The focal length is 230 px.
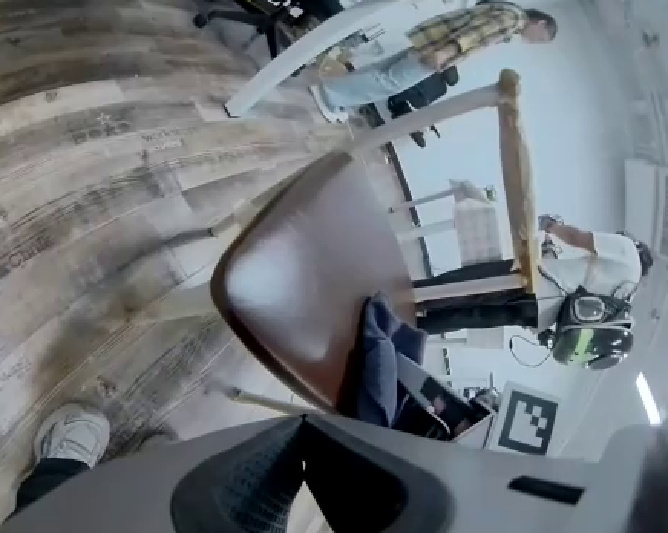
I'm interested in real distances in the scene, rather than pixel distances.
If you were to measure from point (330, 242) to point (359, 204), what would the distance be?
12.0cm

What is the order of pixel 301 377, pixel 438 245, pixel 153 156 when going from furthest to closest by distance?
pixel 438 245, pixel 153 156, pixel 301 377

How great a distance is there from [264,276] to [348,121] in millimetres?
2079

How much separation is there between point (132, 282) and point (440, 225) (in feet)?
4.614

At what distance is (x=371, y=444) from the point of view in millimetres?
70

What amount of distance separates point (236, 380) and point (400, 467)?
1.962ft

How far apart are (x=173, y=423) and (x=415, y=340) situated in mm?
523

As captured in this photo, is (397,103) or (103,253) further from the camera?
(397,103)

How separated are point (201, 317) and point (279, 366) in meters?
0.448

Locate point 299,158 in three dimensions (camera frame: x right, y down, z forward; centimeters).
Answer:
(-14.8, -50.4, 104.0)

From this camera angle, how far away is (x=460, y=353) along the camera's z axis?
351.4cm

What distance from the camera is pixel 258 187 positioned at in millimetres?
767

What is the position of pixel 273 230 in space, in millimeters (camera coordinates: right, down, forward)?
(-45, -28, 172)

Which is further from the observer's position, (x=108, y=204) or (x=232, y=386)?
(x=232, y=386)

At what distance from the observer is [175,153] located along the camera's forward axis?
51.8 cm

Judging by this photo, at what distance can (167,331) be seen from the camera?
0.412 metres

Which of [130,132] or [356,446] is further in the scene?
[130,132]

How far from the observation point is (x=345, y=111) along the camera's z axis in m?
1.548

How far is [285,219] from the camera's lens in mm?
187

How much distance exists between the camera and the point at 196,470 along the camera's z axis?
0.046 meters

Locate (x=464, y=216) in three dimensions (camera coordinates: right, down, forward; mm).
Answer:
(705, -281, 1201)

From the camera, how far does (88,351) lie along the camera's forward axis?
0.264 m

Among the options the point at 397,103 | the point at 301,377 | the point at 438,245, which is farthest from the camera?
the point at 438,245
